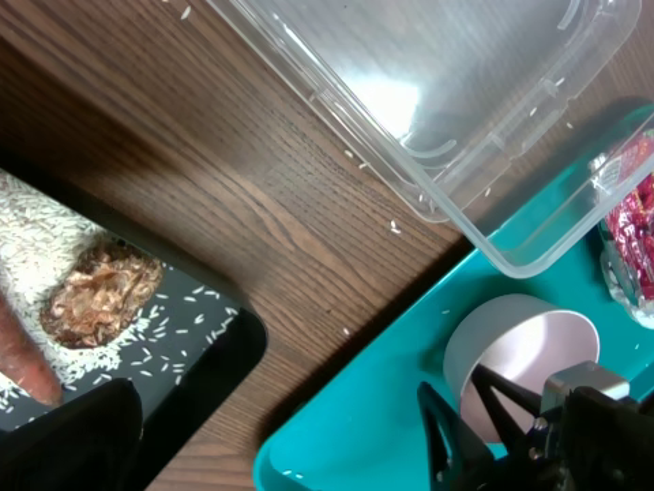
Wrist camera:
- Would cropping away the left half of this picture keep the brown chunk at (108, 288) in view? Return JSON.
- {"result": "no"}
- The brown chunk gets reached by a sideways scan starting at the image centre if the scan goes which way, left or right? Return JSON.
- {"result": "left"}
